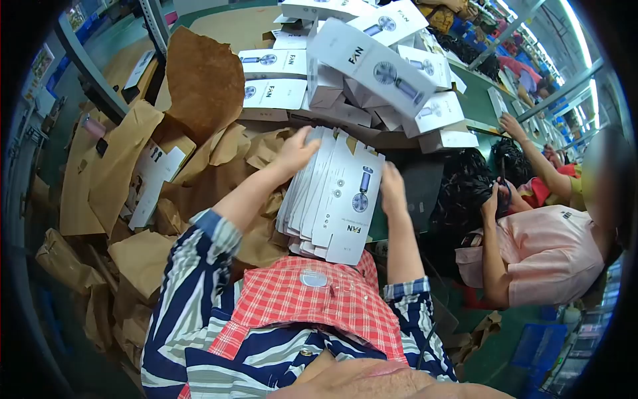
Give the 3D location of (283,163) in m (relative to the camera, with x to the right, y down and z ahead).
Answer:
(-0.058, -0.058, 0.333)

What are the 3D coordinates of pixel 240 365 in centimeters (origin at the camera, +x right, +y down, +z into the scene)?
(-7.0, 14.9, 12.7)

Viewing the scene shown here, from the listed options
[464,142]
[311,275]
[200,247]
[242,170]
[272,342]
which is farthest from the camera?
[464,142]

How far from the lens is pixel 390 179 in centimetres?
43.0

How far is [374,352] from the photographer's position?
183 mm

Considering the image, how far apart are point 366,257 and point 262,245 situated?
285 mm

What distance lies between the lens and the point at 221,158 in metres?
0.342

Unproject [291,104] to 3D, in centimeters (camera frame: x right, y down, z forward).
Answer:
(-6.5, -21.9, 44.3)

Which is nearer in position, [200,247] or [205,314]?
[205,314]

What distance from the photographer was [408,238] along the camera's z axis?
39.2cm

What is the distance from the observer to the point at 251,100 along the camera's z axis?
0.456 m

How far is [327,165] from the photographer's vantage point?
0.458 metres

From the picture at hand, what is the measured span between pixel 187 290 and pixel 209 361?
107 mm

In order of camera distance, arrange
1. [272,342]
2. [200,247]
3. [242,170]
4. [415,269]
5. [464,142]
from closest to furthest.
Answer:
1. [272,342]
2. [200,247]
3. [415,269]
4. [242,170]
5. [464,142]

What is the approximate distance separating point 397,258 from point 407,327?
15.9 cm

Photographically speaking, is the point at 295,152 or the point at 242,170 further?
the point at 242,170

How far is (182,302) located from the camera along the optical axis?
174 millimetres

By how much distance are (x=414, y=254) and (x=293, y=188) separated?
0.977 ft

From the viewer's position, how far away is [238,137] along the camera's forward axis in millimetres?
350

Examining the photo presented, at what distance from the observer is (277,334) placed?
0.189 meters

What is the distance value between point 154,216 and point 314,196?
1.467ft

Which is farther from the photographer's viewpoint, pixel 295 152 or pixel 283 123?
pixel 283 123

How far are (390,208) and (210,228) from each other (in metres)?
0.346
